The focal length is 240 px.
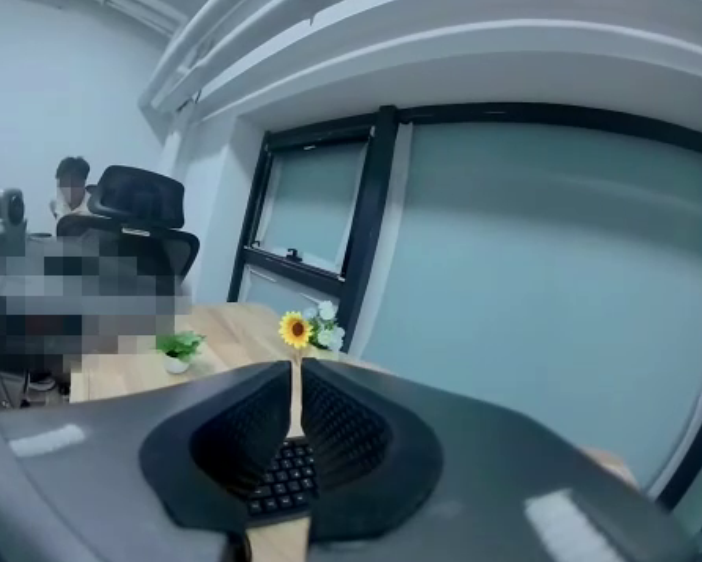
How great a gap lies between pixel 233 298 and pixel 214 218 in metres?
0.603

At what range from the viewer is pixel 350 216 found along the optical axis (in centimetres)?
118.8

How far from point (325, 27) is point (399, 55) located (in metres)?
0.379

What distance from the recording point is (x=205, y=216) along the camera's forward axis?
129.6 centimetres

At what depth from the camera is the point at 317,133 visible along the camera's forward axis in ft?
3.947

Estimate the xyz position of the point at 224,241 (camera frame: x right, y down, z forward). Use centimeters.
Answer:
(-83.5, -24.8, 140.6)

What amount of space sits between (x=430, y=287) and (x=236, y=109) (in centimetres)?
158.2

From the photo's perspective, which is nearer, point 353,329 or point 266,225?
point 353,329

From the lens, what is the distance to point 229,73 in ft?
3.503

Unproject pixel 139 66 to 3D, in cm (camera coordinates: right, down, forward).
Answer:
(-181.8, -190.7, 103.8)

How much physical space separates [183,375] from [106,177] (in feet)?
2.046

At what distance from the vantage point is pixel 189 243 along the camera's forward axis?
772 millimetres

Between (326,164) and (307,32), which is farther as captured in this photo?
(326,164)

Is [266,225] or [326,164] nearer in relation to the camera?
[326,164]

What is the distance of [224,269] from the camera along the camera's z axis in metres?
1.473

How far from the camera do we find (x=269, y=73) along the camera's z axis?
0.986 m

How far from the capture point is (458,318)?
3.138ft
